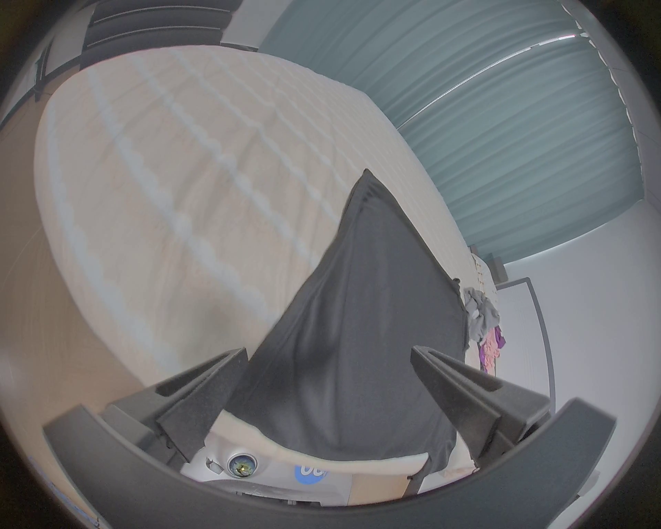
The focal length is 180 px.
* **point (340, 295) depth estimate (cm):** 19.1
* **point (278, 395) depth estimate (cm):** 11.9
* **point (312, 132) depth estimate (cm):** 27.7
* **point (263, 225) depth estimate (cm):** 16.6
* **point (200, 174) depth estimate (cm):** 13.4
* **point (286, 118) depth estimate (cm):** 24.4
